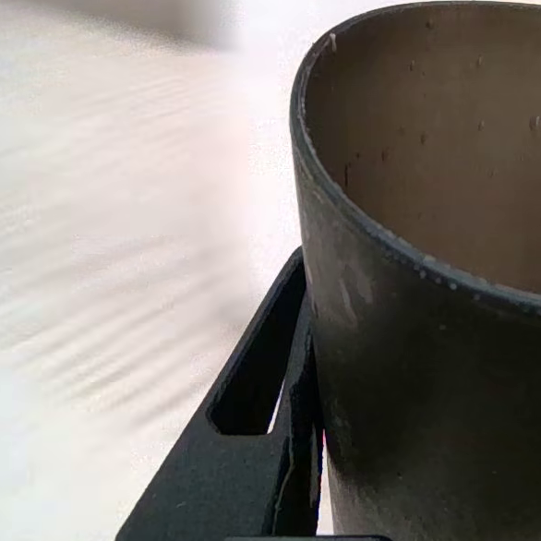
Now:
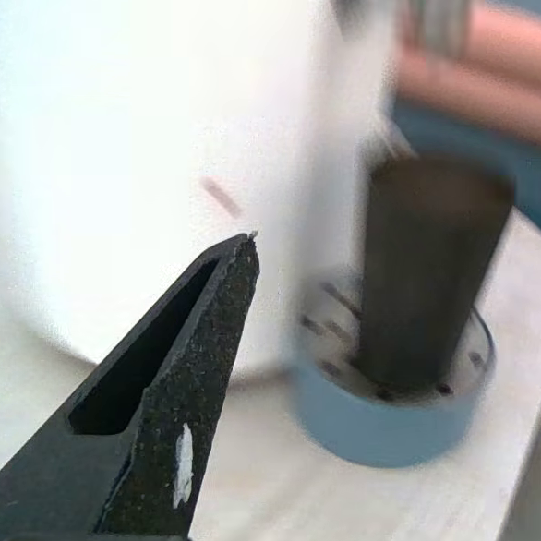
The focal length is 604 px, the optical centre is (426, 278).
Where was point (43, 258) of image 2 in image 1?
[271, 236]
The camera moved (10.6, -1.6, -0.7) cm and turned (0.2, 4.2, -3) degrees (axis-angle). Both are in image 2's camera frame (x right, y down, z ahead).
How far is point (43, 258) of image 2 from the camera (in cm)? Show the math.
Match in image 1: (271, 236)
Lens distortion: small
Corrected for the turn = (271, 236) rotated by (-0.2, -4.2, 3) degrees = (225, 228)
Disparity in x = 225 − 43 = 182 px
Pixels from centre = 225 − 426 = -201 px
Depth = (focal length × move right − pixels from centre × move ahead) / disparity = (604 × 10.6 − (-201) × (-0.7)) / 182 = (6402.4 − 140.7) / 182 = 6261.7 / 182 = 34.4 cm
